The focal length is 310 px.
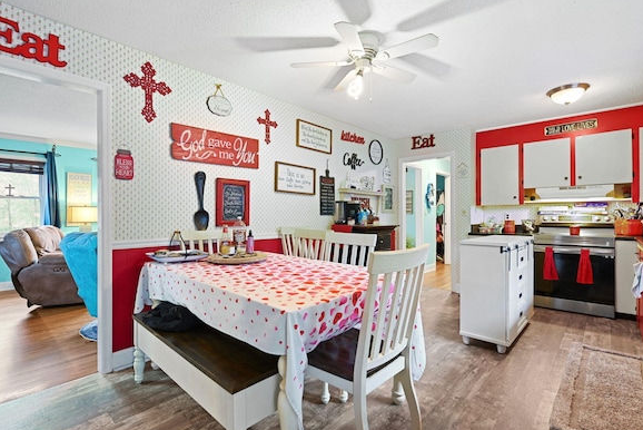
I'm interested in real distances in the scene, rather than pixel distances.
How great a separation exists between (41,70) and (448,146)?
15.7 ft

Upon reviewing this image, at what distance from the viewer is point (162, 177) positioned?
2555 mm

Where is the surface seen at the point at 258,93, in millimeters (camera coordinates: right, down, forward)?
(-671, -1287, 3283)

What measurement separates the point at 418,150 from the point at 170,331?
4.55 m

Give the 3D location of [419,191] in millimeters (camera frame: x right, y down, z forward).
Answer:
(1965, -480, 6359)

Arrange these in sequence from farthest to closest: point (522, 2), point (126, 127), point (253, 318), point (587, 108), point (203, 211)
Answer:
1. point (587, 108)
2. point (203, 211)
3. point (126, 127)
4. point (522, 2)
5. point (253, 318)

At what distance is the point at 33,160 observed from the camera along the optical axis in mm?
4985

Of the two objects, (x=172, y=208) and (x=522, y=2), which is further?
(x=172, y=208)

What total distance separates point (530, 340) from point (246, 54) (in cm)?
351

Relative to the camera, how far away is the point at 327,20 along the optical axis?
2.06 m

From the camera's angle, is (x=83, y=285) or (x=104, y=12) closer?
(x=104, y=12)

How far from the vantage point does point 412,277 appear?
1.42 m

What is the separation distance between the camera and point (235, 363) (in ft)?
4.62

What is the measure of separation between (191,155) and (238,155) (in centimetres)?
48

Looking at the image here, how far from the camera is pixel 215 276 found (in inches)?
67.6

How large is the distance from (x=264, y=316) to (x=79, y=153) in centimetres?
616

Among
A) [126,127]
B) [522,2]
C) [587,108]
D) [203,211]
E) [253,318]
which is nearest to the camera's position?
[253,318]

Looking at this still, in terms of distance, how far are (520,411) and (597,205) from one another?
3.41 metres

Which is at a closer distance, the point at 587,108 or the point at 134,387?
the point at 134,387

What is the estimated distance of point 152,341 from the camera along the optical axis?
73.7 inches

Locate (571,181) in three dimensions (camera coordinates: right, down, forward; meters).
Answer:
(3.13, -0.43, 4.05)

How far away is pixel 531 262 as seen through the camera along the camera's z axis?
11.0ft

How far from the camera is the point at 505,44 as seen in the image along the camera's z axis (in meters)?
2.38
